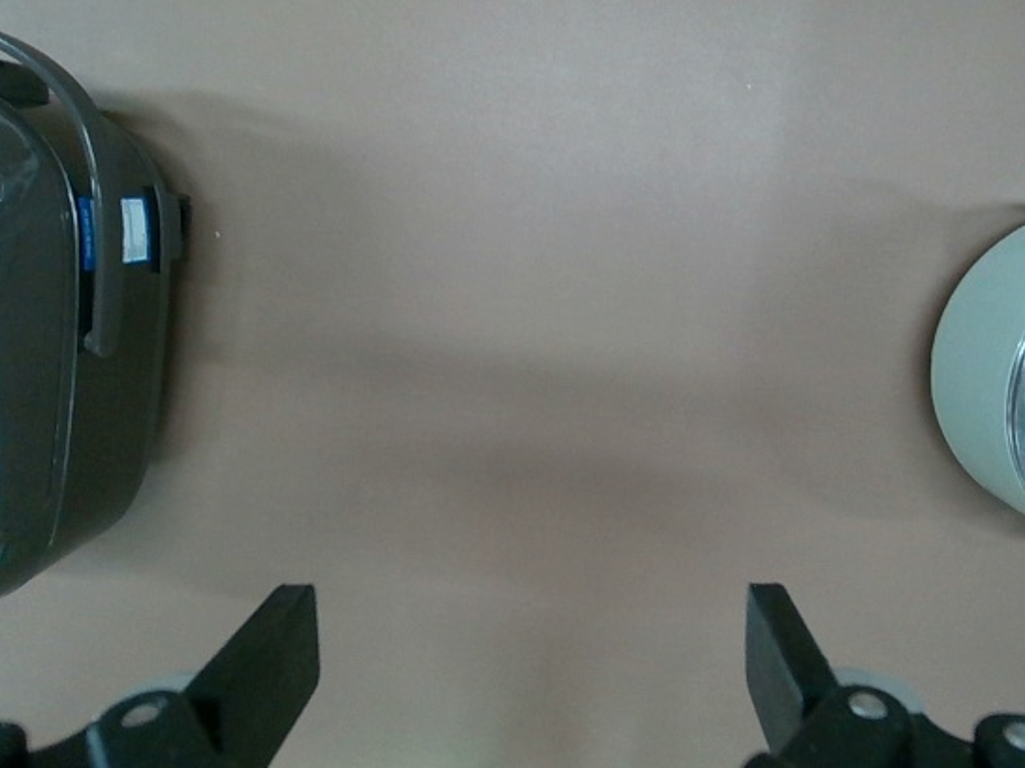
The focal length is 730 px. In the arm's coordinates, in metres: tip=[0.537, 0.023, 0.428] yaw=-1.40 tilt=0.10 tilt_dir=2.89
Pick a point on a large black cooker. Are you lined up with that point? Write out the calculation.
Large black cooker: pixel (40, 317)
Going straight down, the gripper lands at: (589, 304)
Gap right in the picture ≈ -0.324 m
Gap up in the picture ≈ 0.023 m
Picture right, in the arm's axes = (cos(yaw), sin(yaw)) = (cos(-1.40), sin(-1.40)) = (0.170, -0.985)
Picture up, in the arm's axes = (-sin(yaw), cos(yaw)) = (0.985, 0.170)
Move = gap right · picture right + gap up · picture up = -0.324 · (0.170, -0.985) + 0.023 · (0.985, 0.170) = (-0.032, 0.323) m
New position = tip + move = (0.537, 0.023) + (-0.032, 0.323) = (0.505, 0.346) m
Distance to move = √((-0.032)² + 0.323²) = 0.325 m
Lined up (within 0.02 m)? 0.325 ≥ 0.02, so no
